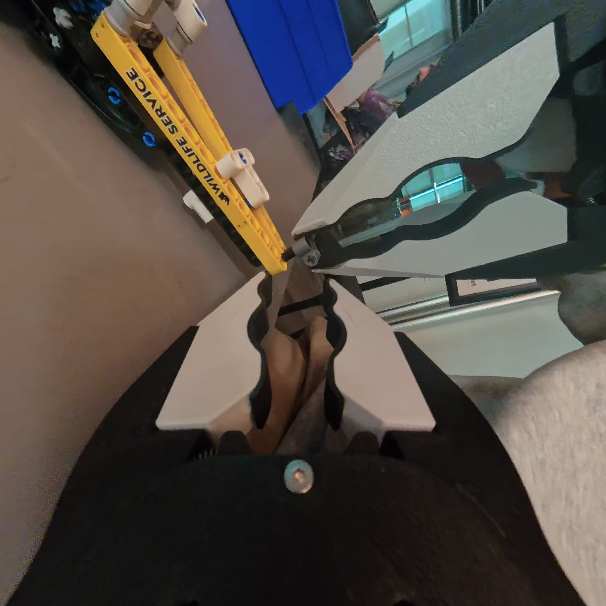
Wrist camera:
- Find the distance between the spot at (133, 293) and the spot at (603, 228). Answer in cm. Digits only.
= 16.9
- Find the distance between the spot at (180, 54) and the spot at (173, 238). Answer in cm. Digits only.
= 7.4
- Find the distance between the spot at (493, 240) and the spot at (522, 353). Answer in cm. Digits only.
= 271.3
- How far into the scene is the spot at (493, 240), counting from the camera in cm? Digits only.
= 9.9
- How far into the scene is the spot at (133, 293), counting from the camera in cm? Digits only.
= 9.6
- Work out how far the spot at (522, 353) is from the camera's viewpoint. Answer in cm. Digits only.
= 211.8
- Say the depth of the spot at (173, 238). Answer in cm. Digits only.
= 12.0
